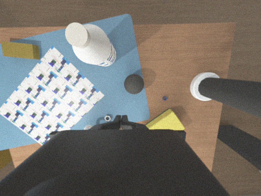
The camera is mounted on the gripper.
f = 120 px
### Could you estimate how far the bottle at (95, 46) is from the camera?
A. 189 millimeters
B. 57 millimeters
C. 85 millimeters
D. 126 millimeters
A. 189 millimeters

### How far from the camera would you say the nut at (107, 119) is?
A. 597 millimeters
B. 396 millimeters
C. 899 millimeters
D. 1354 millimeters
B. 396 millimeters

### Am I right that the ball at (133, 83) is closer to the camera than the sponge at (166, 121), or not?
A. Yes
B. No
A. Yes

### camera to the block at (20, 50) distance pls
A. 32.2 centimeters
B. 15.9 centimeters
A. 32.2 centimeters

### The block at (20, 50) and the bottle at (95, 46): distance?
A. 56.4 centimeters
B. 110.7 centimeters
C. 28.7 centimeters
C. 28.7 centimeters

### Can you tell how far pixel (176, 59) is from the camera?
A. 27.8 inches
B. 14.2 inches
B. 14.2 inches

